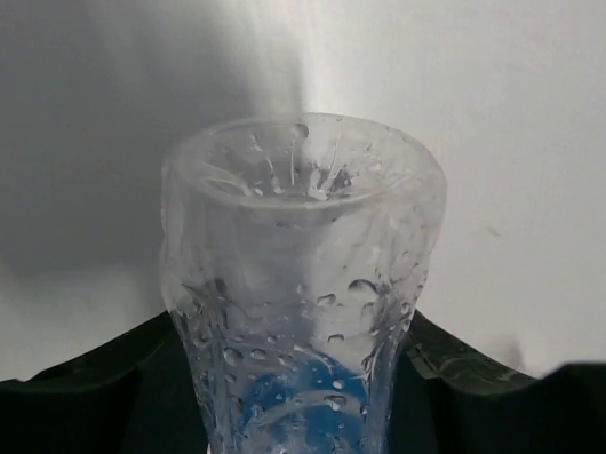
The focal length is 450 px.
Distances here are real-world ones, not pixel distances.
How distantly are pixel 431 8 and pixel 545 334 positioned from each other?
0.21 m

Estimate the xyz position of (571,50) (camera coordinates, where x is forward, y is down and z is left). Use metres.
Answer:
(0.169, -0.067, -0.103)

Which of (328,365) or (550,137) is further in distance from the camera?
(550,137)

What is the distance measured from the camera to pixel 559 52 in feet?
0.55

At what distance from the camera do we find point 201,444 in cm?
11.6

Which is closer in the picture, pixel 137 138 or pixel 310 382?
pixel 310 382

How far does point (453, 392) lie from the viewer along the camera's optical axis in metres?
0.06

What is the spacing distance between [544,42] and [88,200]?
0.17 m

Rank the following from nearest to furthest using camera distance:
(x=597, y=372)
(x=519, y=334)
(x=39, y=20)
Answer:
1. (x=597, y=372)
2. (x=39, y=20)
3. (x=519, y=334)

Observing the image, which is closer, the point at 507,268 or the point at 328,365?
the point at 328,365

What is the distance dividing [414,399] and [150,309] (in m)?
0.12

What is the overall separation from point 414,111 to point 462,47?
2.6 centimetres

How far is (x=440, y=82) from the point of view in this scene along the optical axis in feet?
0.52

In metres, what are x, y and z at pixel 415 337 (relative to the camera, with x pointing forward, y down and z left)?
(0.095, 0.024, -0.024)

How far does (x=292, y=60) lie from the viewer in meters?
0.14

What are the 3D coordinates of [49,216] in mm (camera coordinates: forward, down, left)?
(142, -3, 79)

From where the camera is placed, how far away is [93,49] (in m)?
0.12

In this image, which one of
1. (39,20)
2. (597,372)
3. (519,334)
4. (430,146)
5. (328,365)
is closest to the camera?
(597,372)

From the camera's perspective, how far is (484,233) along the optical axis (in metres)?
0.20

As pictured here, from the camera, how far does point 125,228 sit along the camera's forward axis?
0.15m

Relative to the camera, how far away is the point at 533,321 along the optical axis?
0.25 m

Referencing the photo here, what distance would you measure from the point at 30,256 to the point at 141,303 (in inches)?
1.57

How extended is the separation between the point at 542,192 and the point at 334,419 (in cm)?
15.7
